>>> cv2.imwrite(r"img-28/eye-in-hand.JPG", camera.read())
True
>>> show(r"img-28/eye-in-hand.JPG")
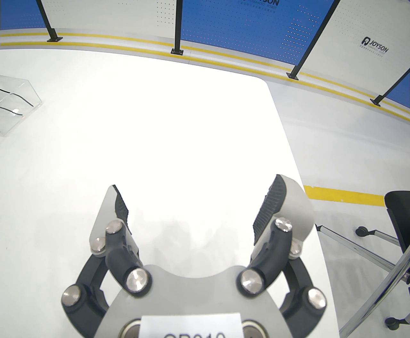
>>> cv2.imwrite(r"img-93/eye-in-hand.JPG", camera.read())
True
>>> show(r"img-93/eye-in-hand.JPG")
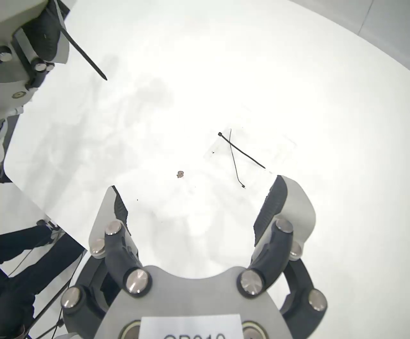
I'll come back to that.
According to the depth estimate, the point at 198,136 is 0.9ft from the camera.
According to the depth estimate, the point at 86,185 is 1.0ft from the camera.
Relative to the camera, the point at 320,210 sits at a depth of 0.8ft.
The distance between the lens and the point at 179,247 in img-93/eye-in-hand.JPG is 0.9ft.
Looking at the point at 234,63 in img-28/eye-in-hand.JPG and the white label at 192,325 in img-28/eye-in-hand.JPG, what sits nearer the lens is the white label at 192,325 in img-28/eye-in-hand.JPG.
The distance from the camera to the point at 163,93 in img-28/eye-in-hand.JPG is 1.0ft.
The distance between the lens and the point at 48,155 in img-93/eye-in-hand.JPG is 1.1ft.
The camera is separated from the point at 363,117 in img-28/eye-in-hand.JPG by 5.8ft.
